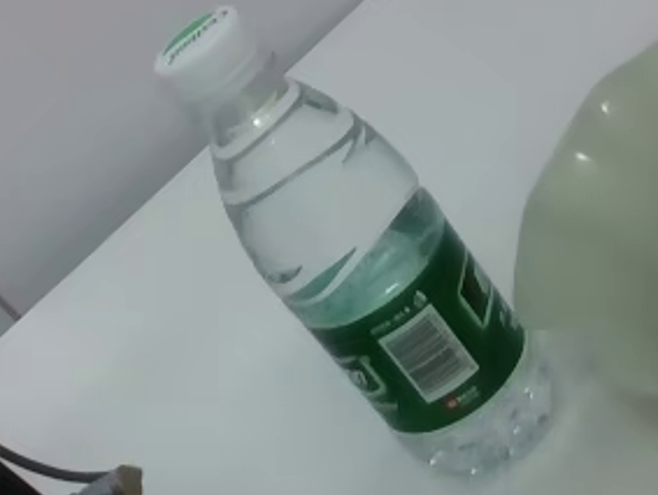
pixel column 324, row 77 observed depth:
33.5 inches.
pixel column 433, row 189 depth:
26.1 inches.
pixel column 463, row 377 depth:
18.1 inches.
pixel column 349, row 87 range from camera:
32.1 inches.
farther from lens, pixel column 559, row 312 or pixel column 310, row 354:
Pixel column 310, row 354.
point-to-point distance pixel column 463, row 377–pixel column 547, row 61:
10.9 inches.
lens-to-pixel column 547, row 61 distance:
27.3 inches.
